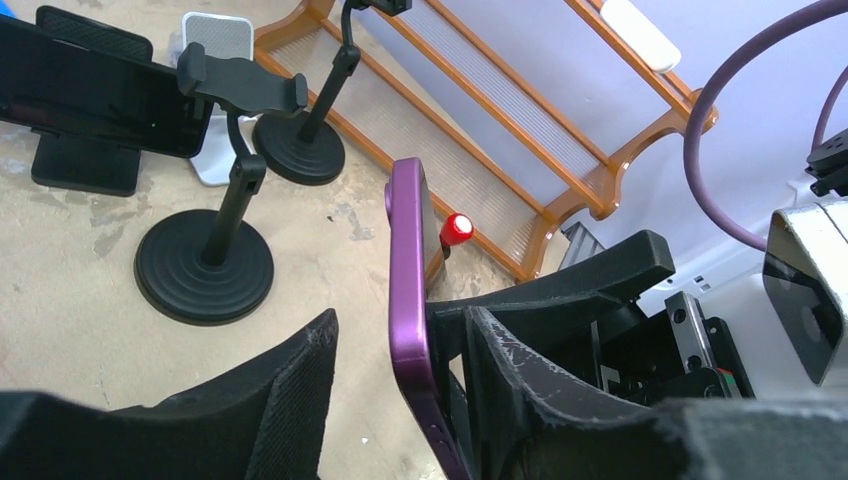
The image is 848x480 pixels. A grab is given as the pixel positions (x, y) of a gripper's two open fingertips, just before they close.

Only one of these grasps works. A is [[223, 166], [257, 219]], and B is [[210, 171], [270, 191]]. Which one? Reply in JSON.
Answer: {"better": "B", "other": "finger_hits_object"}

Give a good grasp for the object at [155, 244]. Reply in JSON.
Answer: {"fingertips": [[207, 177], [270, 203]]}

